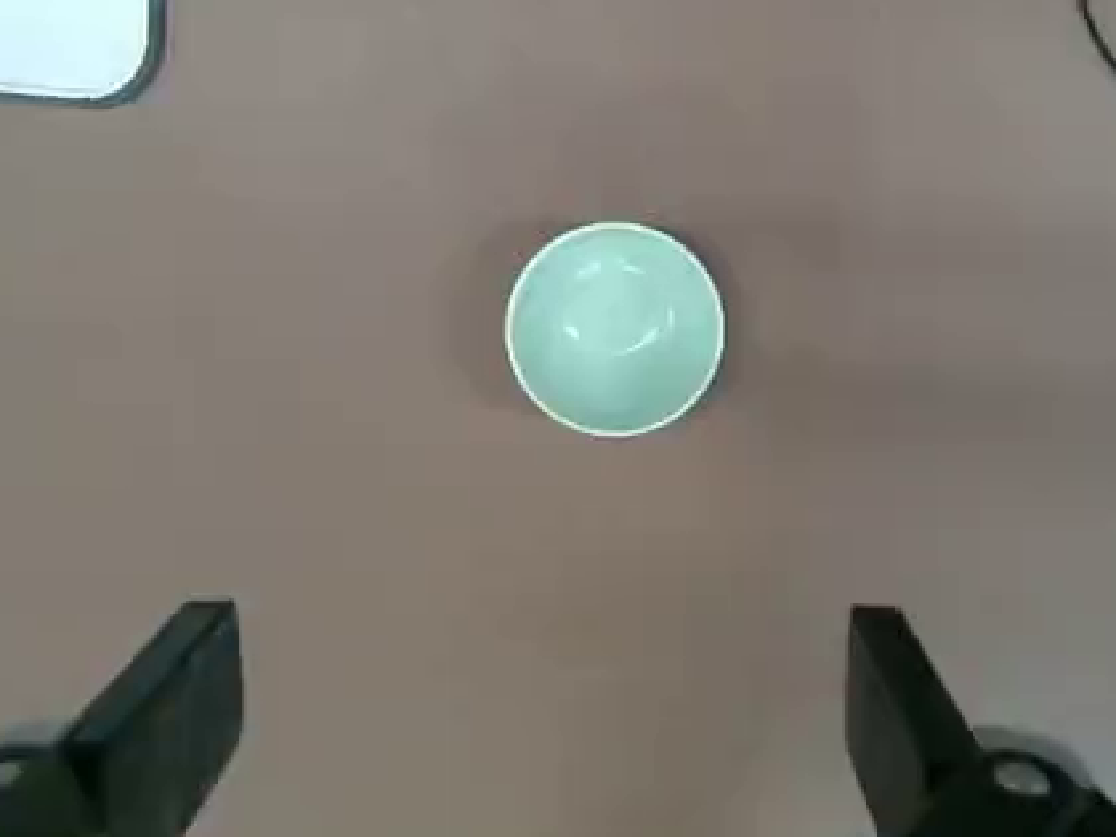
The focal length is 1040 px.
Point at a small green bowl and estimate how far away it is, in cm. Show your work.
Location: (617, 333)
Edges: (506, 329), (726, 329)
Size in the image = 726 − 506 = 220 px
Real size ≈ 12.4 cm
Depth = focal length × real size ÷ size in the image = 1040 × 12.4 ÷ 220 = 58.6 cm
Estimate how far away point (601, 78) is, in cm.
59.9
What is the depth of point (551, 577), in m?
0.644
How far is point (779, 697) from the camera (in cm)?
65.4
